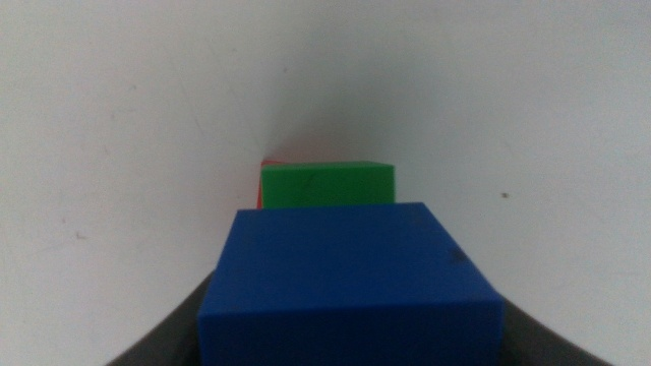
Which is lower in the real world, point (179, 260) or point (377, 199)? point (179, 260)
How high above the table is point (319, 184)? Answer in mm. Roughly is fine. 97 mm
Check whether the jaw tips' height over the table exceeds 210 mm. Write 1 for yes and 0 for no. 0
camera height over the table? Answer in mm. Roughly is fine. 265 mm
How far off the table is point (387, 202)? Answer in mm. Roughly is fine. 96 mm
